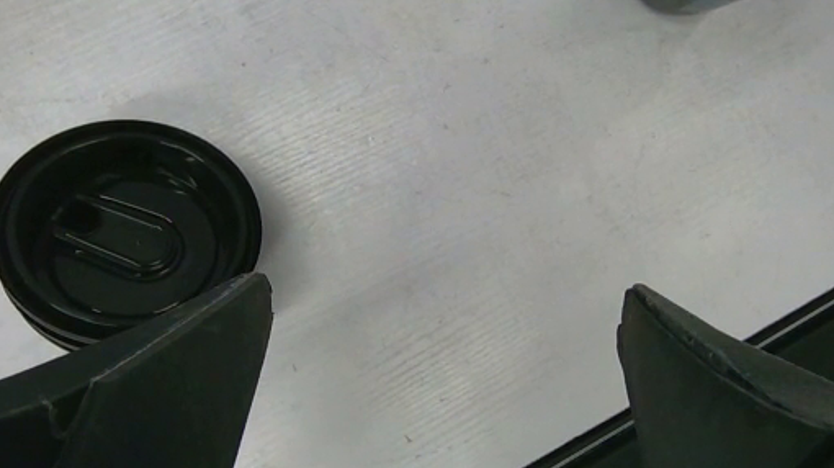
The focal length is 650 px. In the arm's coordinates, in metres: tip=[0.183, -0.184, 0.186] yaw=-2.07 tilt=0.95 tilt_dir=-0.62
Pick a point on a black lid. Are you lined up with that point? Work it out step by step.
Black lid: pixel (125, 216)
Spot straight below the gripper: (398, 273)
Gap right in the image: about -0.109 m
Gap up in the image: about 0.023 m
Image right, in the arm's axes = (cos(yaw), sin(yaw)) = (cos(-2.07), sin(-2.07)) = (-0.479, -0.878)
Image up, in the arm's axes = (-sin(yaw), cos(yaw)) = (0.878, -0.479)
Move = gap right * image right + gap up * image up = -0.109 * (-0.479, -0.878) + 0.023 * (0.878, -0.479) = (0.072, 0.085) m
Target = tip + move = (0.183, -0.184) + (0.072, 0.085) = (0.255, -0.099) m
Distance to move = sqrt(0.072^2 + 0.085^2) = 0.111 m
Lined up (within 0.02 m)? 0.111 >= 0.02, so no
